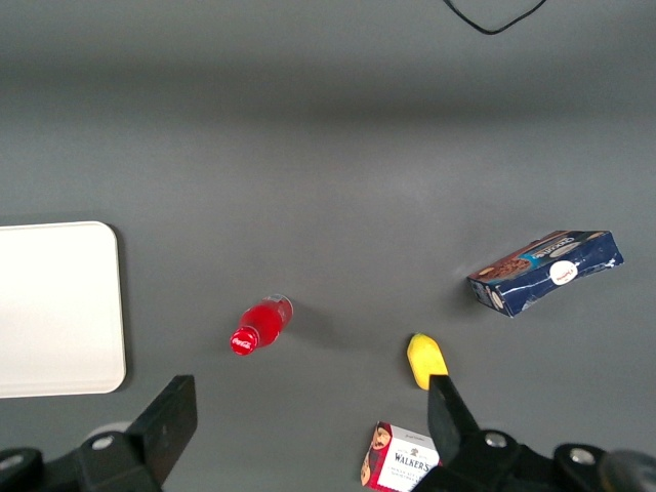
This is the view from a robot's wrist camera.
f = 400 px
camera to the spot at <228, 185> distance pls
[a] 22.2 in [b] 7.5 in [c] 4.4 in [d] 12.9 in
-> [a] 22.2 in
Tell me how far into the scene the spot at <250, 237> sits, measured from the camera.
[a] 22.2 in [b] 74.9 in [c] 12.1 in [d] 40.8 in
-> [a] 22.2 in
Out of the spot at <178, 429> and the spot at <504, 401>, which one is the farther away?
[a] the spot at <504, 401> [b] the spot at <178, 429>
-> [a] the spot at <504, 401>
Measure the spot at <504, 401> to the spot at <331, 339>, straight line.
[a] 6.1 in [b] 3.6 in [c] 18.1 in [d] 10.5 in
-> [d] 10.5 in
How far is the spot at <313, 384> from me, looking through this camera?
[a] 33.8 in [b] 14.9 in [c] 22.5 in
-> [c] 22.5 in
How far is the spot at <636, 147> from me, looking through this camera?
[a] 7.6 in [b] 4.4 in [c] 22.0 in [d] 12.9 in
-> [c] 22.0 in
